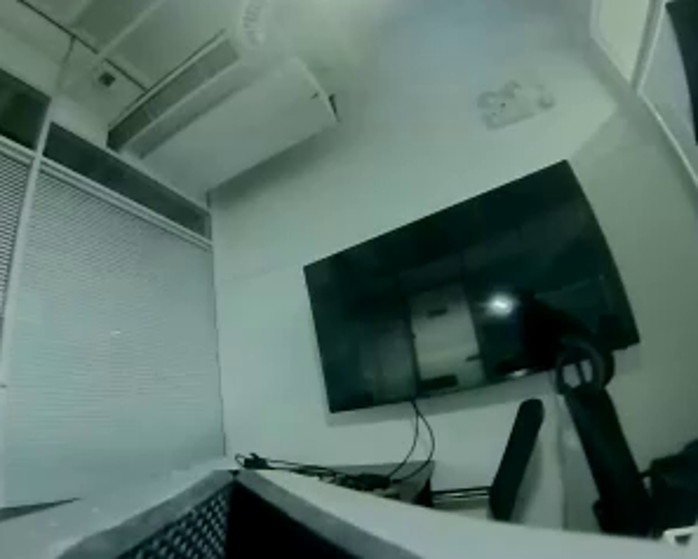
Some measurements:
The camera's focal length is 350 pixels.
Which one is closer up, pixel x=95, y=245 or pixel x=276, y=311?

Pixel x=95, y=245

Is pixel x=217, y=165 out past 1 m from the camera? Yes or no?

Yes

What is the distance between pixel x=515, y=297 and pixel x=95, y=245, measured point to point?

1.85 m

